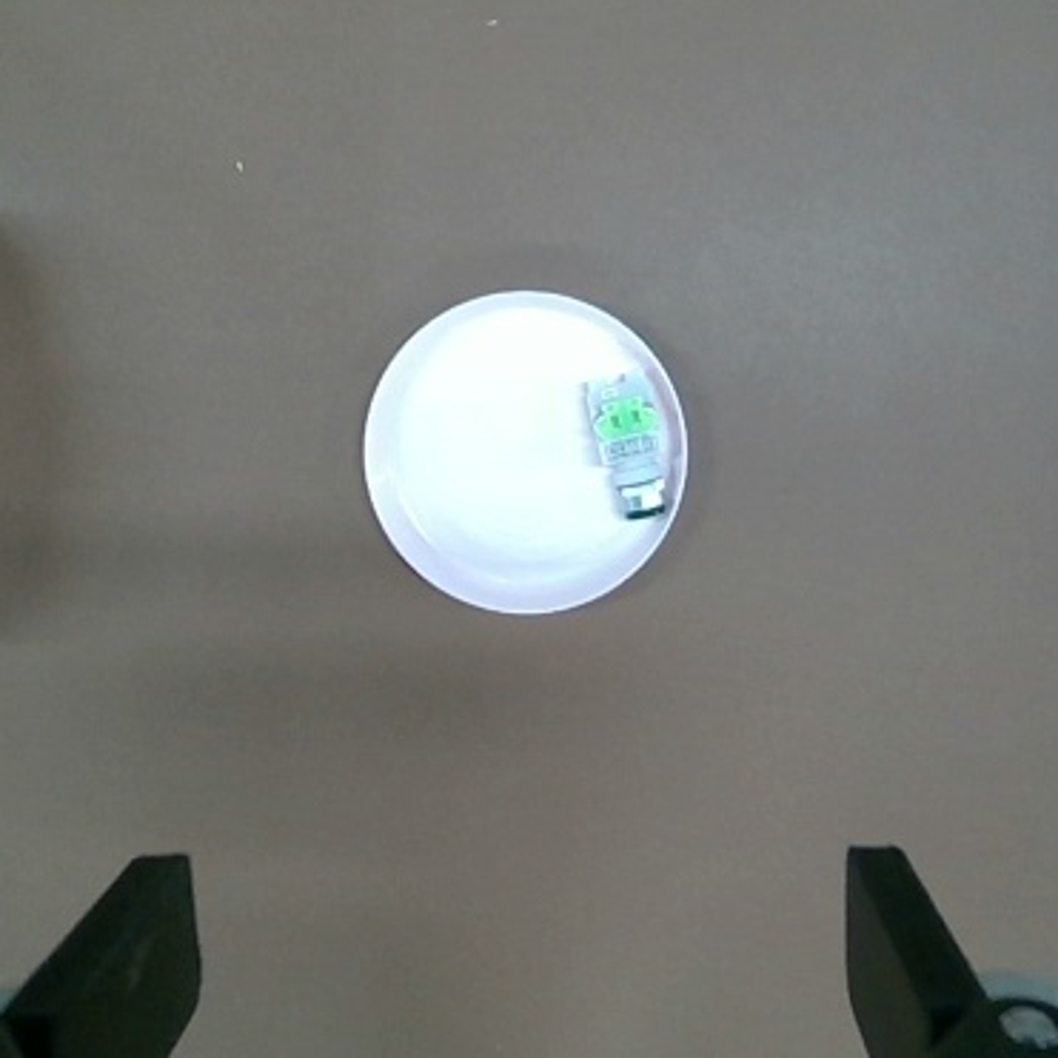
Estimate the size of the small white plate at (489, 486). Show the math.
Actual span ≈ 18.6 cm
Edges: (526, 292), (526, 614)
Span in the image = 614 - 292 = 322 px
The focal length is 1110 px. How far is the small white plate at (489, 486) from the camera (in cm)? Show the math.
Distance = focal length * actual span / span in the image = 1110 * 18.6 / 322 = 64.1 cm
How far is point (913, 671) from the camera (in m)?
0.658
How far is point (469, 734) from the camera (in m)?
0.662
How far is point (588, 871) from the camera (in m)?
0.669
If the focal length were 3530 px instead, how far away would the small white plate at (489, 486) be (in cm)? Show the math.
Distance = focal length * actual span / span in the image = 3530 * 18.6 / 322 = 203.9 cm
